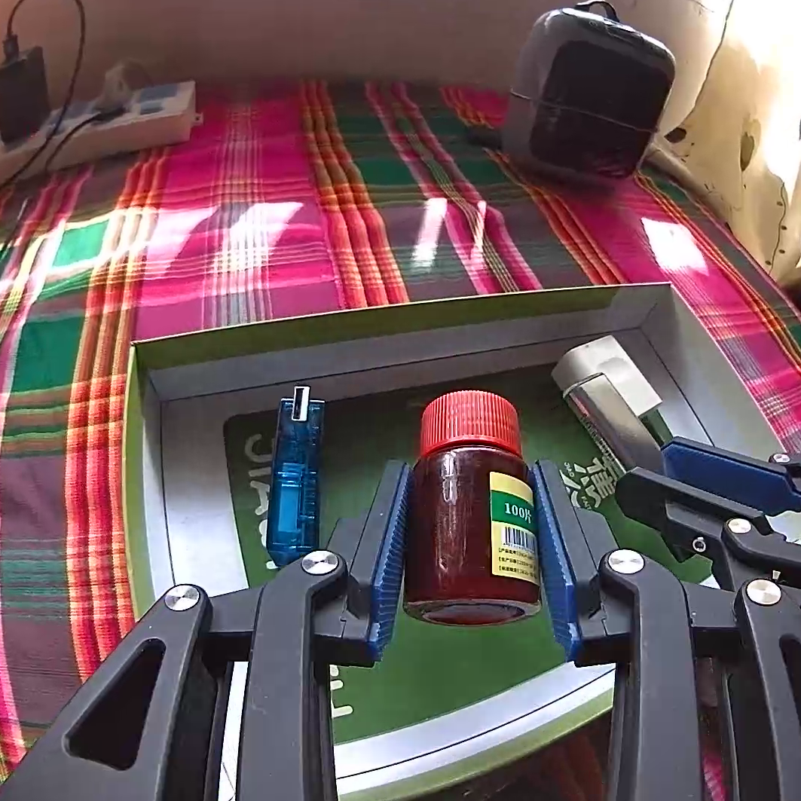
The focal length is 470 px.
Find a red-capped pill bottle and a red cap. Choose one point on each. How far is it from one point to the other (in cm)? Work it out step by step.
Red-capped pill bottle: pixel (469, 530), depth ~ 9.4 cm
Red cap: pixel (469, 414), depth ~ 11.6 cm
Offset across the image ~ 2.2 cm
Depth offset = 11.6 - 9.4 = 2.2 cm
Distance = sqrt(offset across the image**2 + depth offset**2) = sqrt(2.2**2 + 2.2**2) = 3.1 cm
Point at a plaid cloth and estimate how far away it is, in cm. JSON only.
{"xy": [307, 197], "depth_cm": 25.3}
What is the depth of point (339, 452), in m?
0.161
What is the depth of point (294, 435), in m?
0.135
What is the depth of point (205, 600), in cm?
6.4
